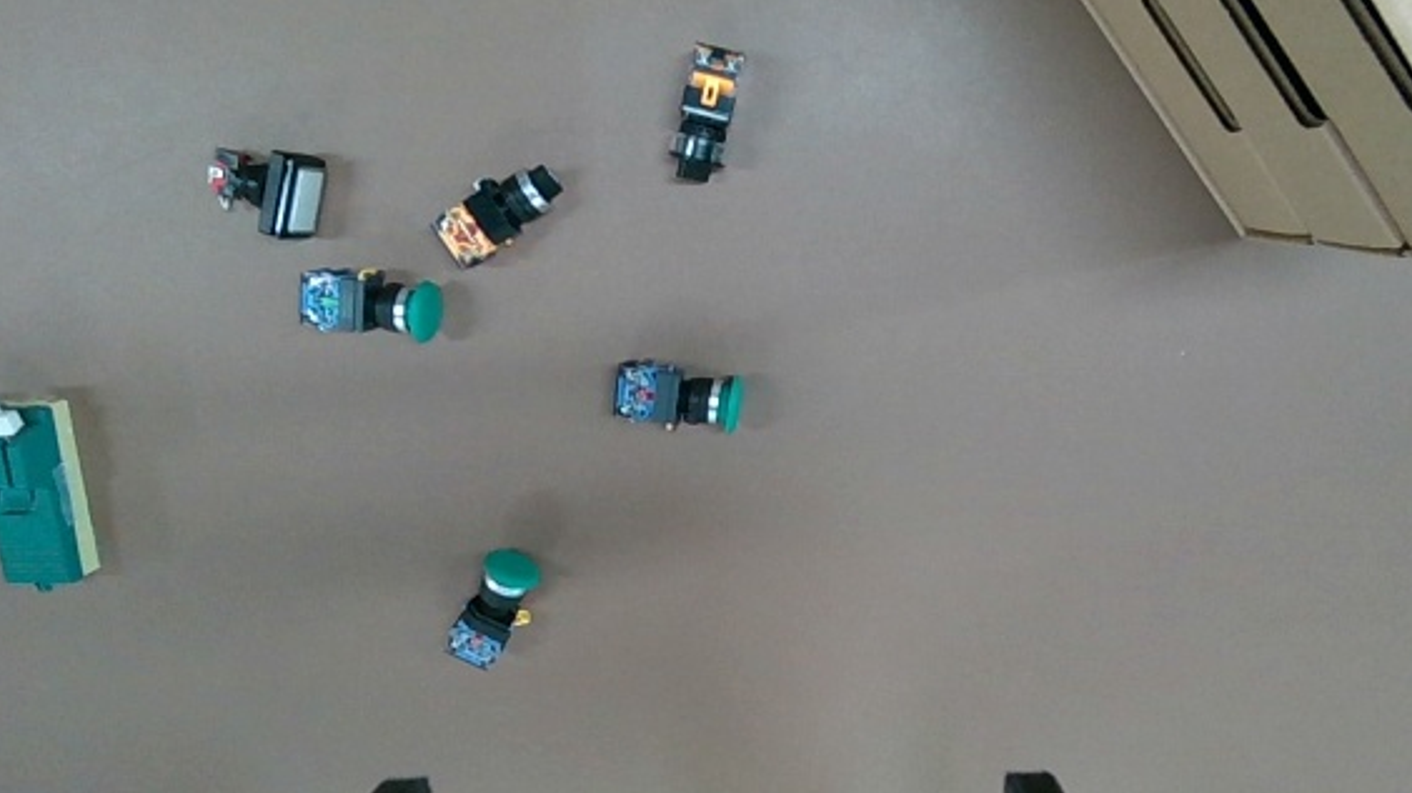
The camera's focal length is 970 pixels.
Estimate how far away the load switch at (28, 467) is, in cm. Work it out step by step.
Real span ≈ 12.4 cm
Edges: (16, 402), (51, 589)
Apparent span = √((51 − 16)² + (589 − 402)²) = 190 px
Distance from the camera = focal length × real span ÷ apparent span = 970 × 12.4 ÷ 190 = 63.3 cm
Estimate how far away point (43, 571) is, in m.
0.63
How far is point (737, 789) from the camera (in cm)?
71.3
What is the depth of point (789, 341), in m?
0.63
